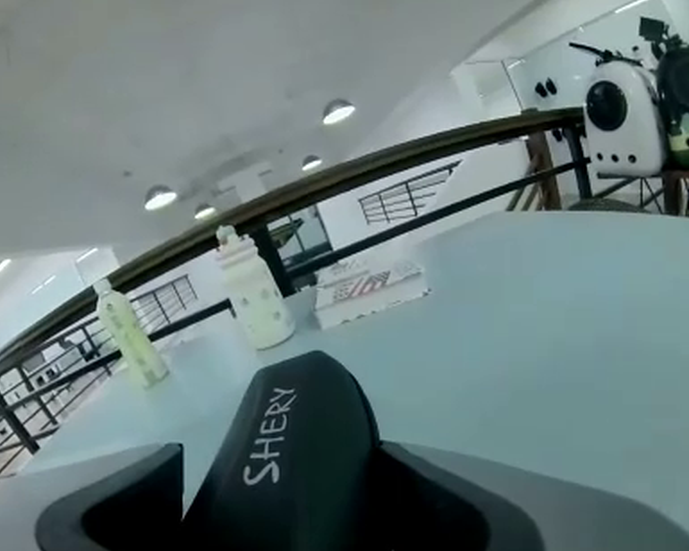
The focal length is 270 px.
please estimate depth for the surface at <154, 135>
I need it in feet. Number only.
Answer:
10.3
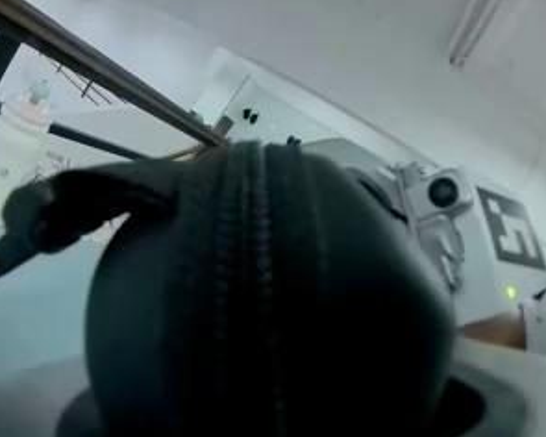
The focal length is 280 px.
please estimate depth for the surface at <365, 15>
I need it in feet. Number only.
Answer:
9.9
